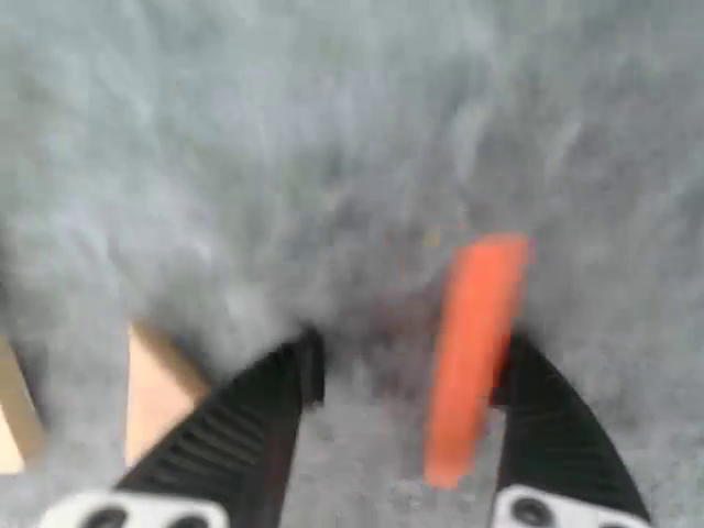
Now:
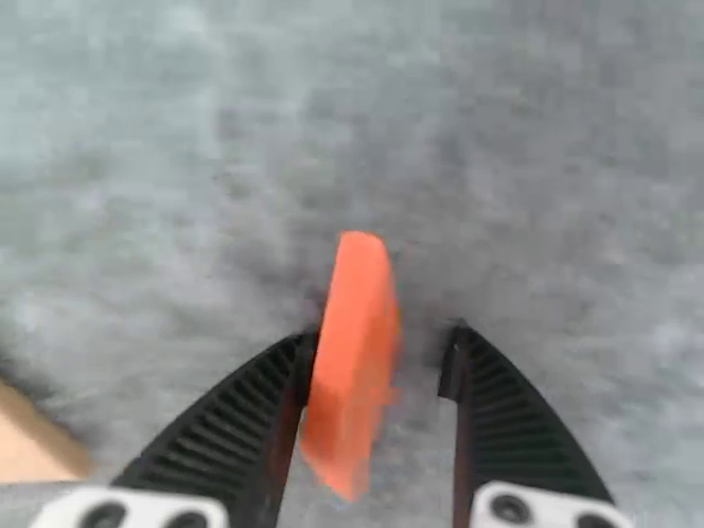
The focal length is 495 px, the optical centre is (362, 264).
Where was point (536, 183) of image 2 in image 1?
out of view
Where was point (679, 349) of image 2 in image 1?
out of view
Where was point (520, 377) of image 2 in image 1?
on the gripper
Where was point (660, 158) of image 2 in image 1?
out of view
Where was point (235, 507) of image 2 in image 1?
on the gripper
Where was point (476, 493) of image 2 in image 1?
on the gripper
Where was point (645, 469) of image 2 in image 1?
out of view
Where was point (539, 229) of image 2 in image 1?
out of view
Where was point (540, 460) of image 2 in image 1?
on the gripper
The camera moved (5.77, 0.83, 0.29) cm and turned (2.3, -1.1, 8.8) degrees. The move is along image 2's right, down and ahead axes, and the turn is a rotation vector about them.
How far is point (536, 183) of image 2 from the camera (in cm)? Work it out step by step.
Same point in image 1: out of view, so can't triangulate
Estimated depth ≈ 10.9 cm
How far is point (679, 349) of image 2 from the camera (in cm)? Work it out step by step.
Same point in image 1: out of view, so can't triangulate
Estimated depth ≈ 12.3 cm
